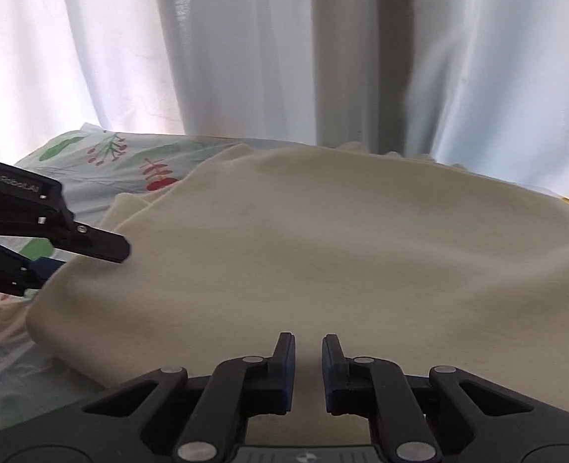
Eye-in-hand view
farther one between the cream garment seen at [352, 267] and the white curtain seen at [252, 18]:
the white curtain
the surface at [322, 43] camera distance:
13.2 in
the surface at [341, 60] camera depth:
13.7 in
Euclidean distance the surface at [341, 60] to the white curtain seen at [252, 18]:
4.5 in
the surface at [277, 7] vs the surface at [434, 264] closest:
the surface at [434, 264]
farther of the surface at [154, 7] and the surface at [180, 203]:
the surface at [154, 7]
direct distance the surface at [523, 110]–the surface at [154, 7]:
17.6 in
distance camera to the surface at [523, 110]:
11.9 in
